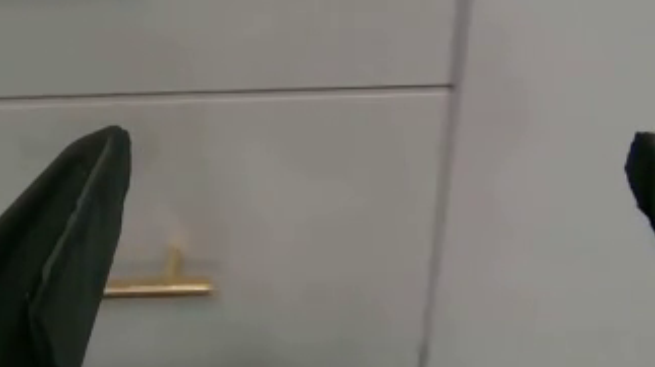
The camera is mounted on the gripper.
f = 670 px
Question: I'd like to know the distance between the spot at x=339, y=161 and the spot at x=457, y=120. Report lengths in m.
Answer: The distance from the spot at x=339, y=161 to the spot at x=457, y=120 is 0.069 m.

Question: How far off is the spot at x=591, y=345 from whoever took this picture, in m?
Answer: From the lens, the spot at x=591, y=345 is about 0.533 m away.

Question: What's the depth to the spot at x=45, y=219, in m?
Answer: The camera is separated from the spot at x=45, y=219 by 0.098 m.

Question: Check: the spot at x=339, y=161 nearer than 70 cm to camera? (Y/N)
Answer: Y.

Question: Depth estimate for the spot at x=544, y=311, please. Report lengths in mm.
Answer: The range from the camera to the spot at x=544, y=311 is 491 mm.

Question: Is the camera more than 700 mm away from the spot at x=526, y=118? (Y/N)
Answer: N.

